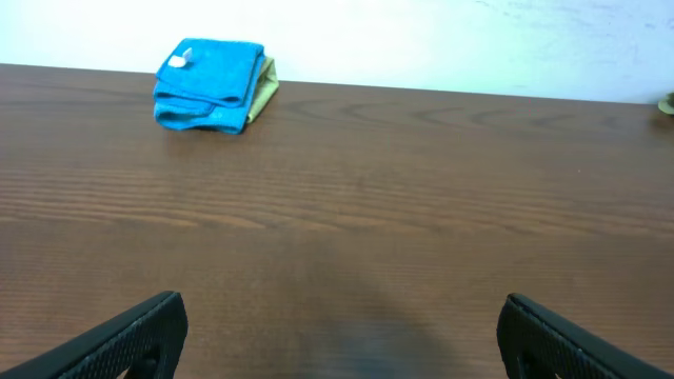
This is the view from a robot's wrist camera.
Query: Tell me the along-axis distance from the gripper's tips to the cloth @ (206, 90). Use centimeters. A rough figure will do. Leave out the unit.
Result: 38
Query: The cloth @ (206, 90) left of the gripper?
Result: yes
